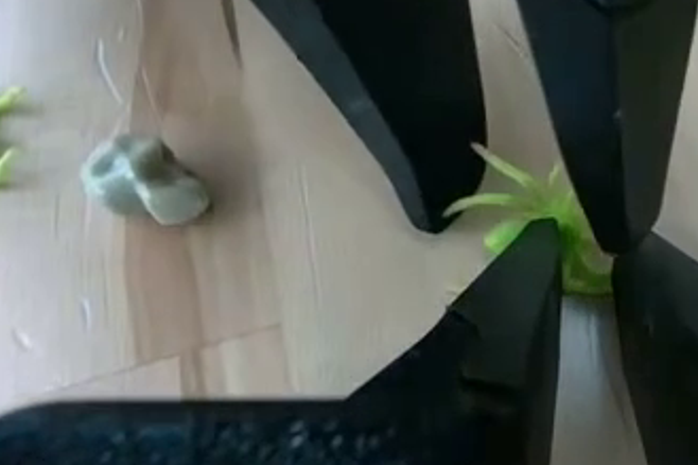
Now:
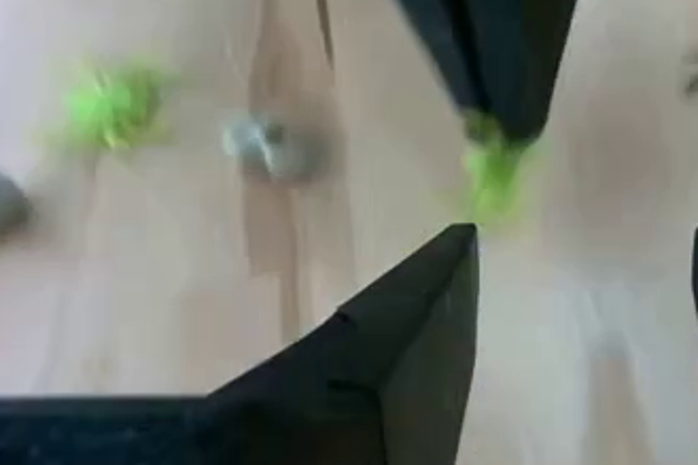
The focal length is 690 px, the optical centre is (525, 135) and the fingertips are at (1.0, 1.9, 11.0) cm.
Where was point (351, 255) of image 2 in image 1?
[278, 323]
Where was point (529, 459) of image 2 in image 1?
out of view
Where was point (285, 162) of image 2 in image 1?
[174, 203]
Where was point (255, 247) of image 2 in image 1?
[143, 320]
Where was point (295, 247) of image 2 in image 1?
[199, 314]
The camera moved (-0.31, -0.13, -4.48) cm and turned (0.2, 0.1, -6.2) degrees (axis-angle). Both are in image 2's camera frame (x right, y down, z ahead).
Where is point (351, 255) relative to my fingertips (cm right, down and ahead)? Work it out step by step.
Same point in image 1: (278, 323)
Lens distortion: small
Without the rotation = (278, 323) rotated by (-0.2, -0.1, 6.2) degrees = (257, 298)
Parallax in x = 257 - 351 = -94 px
Pixels from centre = 257 - 525 = -268 px
Depth = (focal length · move right - pixels from centre · move ahead) / parallax = (690 · (-0.31) - (-268) · (-4.48)) / (-94) = (-213.9 - 1200.64) / (-94) = -1414.54 / (-94) = 15.0 cm
Right of the camera = (x - centre x) · depth / focal length = (351 - 525) · 15.0 / 690 = -3.8 cm
Down from the camera = (y - centre y) · depth / focal length = (255 - 135) · 15.0 / 690 = 2.6 cm
From the fingertips = (right, down, depth) - fingertips = (-3.8, 2.6, 15.0) - (1.0, 1.9, 11.0) = (-4.8, 0.7, 4.0) cm
Would closing now pinch that exact spot? no
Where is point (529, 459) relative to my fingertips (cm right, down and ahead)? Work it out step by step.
Same point in image 1: out of view, so can't triangulate
Depth ≈ 13.5 cm
Right of the camera = (x - centre x) · depth / focal length = (529 - 525) · 13.5 / 690 = 0.1 cm
Down from the camera = (y - centre y) · depth / focal length = (459 - 135) · 13.5 / 690 = 6.3 cm
From the fingertips = (right, down, depth) - fingertips = (0.1, 6.3, 13.5) - (1.0, 1.9, 11.0) = (-0.9, 4.4, 2.5) cm
Would closing now pinch that exact spot? no
